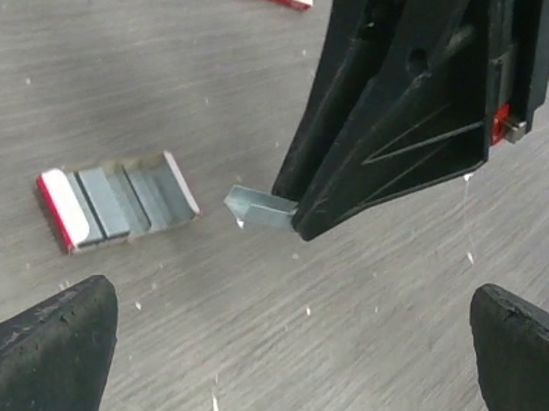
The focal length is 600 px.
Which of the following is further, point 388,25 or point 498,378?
point 388,25

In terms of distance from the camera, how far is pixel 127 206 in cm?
29.4

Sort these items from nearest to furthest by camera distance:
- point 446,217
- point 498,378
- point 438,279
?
1. point 498,378
2. point 438,279
3. point 446,217

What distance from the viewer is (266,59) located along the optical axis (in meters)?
0.421

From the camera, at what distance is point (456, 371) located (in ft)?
1.176

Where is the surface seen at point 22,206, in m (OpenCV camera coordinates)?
(-0.114, 0.001, 0.274)

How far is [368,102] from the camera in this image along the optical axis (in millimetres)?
204

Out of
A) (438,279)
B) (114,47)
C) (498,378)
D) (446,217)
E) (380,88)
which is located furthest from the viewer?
(446,217)

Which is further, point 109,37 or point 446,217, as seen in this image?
point 446,217

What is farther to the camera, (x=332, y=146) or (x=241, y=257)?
(x=241, y=257)

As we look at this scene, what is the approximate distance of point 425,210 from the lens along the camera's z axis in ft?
1.400

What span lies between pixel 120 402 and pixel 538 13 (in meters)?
0.216

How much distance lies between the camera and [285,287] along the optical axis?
32.6 cm

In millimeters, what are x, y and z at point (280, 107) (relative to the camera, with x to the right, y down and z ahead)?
(4, -65, 401)

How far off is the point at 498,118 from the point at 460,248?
0.222m

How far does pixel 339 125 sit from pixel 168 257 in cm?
12.1

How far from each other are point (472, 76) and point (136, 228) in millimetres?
170

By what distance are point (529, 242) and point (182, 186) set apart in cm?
30.7

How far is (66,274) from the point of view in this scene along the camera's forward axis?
0.268 meters

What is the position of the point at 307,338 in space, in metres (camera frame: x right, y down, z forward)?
(0.018, 0.071, 0.315)

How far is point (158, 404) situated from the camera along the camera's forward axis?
258mm

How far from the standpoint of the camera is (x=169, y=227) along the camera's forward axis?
0.999 feet

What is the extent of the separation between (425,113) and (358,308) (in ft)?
0.533
